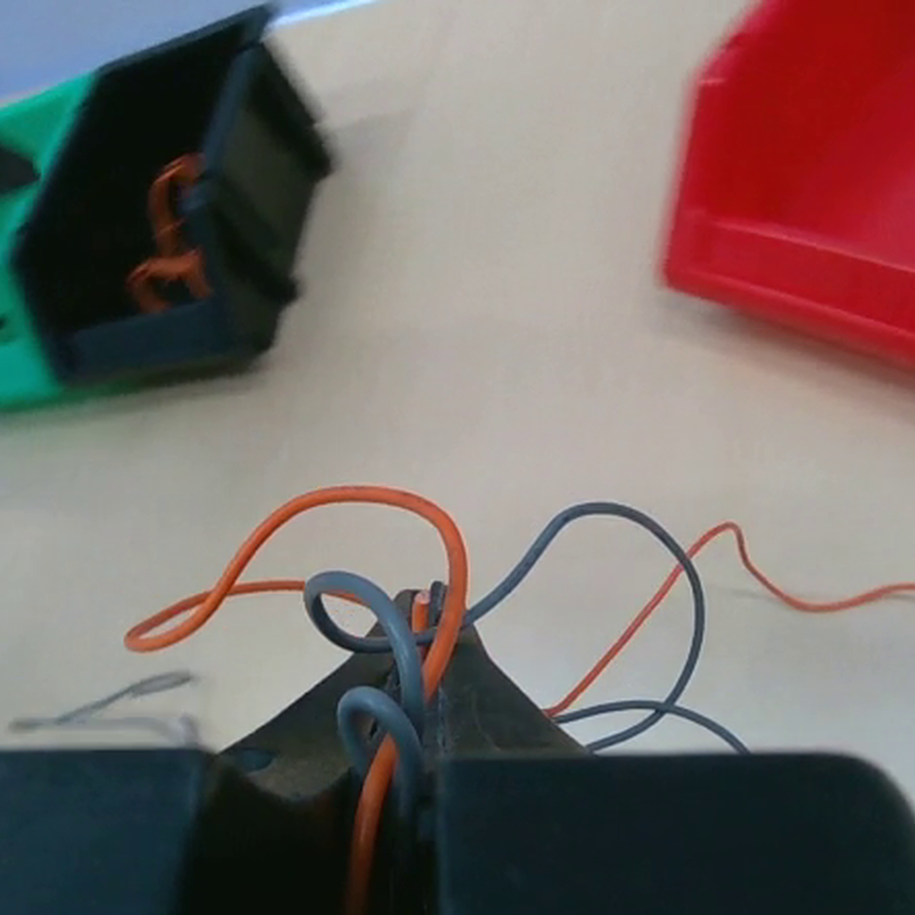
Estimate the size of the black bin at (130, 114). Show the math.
True size: about 16.8 cm
Edge pixels: (16, 273), (327, 153)
Apparent size = sqrt((327 - 16)^2 + (273 - 153)^2) = 333 px
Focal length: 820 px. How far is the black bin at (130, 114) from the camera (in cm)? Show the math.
Depth = focal length * true size / apparent size = 820 * 16.8 / 333 = 41.4 cm
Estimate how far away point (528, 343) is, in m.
0.333
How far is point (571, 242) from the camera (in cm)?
34.9
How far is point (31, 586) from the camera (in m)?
0.389
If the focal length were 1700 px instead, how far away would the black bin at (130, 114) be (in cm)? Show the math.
Depth = focal length * true size / apparent size = 1700 * 16.8 / 333 = 85.8 cm
